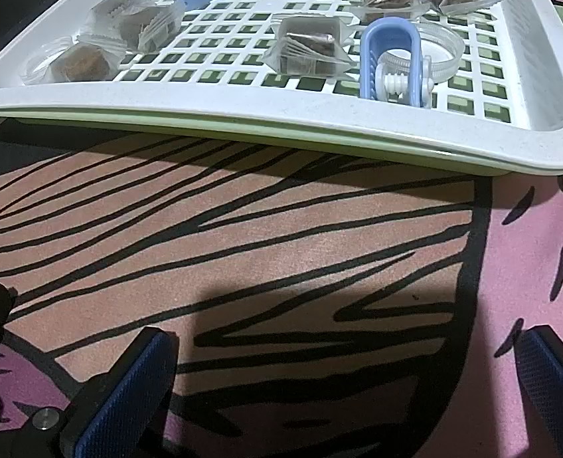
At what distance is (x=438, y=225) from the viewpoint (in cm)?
13.1

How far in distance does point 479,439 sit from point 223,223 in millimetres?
108

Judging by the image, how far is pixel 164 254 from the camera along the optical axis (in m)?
0.140

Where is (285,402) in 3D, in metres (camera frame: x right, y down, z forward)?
(0.000, 0.048, 0.106)

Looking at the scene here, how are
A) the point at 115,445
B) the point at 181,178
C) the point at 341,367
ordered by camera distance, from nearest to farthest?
the point at 115,445 < the point at 341,367 < the point at 181,178

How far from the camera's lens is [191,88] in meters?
0.129

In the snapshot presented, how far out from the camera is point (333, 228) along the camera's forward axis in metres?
0.136

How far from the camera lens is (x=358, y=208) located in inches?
5.49

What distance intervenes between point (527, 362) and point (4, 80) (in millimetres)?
292

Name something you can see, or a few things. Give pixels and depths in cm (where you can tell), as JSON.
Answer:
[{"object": "cartoon mat", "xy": [340, 272], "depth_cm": 12.7}, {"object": "blue clip", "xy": [390, 60]}, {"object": "white slotted tray", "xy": [560, 88], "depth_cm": 12.0}]

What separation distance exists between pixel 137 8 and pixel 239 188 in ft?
0.469

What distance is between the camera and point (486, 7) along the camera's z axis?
0.185 metres

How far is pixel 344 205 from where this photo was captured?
5.54 inches

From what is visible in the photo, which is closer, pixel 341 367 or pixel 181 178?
pixel 341 367

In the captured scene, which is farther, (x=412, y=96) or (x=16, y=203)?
(x=16, y=203)

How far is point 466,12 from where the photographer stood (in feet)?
0.601

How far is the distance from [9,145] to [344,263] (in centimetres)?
20.1

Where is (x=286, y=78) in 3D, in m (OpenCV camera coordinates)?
(0.001, -0.065, 0.168)
